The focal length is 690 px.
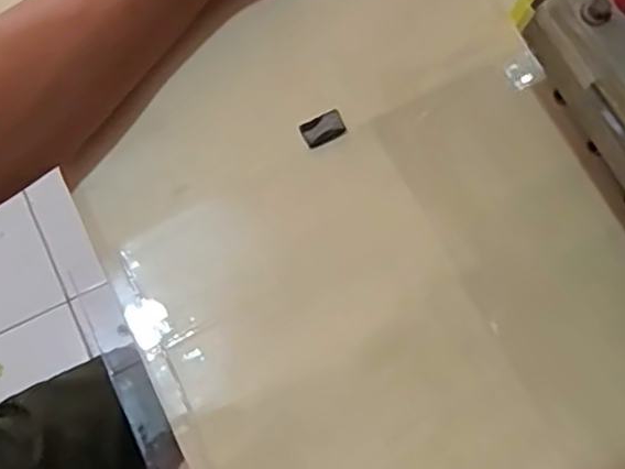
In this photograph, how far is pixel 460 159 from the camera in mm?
383

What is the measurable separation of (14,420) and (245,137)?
39.8 centimetres

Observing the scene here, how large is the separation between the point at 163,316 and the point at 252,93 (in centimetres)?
13.1

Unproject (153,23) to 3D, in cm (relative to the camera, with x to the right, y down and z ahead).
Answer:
(-8.6, -11.2, 35.6)

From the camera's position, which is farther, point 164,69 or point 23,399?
point 23,399

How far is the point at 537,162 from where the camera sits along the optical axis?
383 mm

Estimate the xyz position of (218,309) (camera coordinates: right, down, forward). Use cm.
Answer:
(-5.2, 4.0, 36.3)

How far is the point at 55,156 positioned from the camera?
1.131 feet

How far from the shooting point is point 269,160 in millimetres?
370

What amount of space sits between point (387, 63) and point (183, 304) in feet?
0.58

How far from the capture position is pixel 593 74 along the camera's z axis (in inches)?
12.10

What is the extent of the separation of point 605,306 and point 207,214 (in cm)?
20.8

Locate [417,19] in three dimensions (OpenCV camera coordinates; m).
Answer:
(0.058, -0.124, 0.402)

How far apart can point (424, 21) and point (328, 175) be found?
10.9 centimetres

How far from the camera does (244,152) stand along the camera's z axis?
37.0cm

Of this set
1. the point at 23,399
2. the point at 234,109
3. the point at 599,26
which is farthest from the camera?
the point at 23,399

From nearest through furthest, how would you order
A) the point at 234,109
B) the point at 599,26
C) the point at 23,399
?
the point at 599,26, the point at 234,109, the point at 23,399

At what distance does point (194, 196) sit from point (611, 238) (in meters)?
0.22

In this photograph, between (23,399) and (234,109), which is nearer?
(234,109)

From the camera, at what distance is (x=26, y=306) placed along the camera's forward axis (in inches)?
47.56

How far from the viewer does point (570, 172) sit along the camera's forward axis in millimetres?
381

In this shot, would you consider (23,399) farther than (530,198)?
Yes

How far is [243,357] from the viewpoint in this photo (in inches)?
14.29
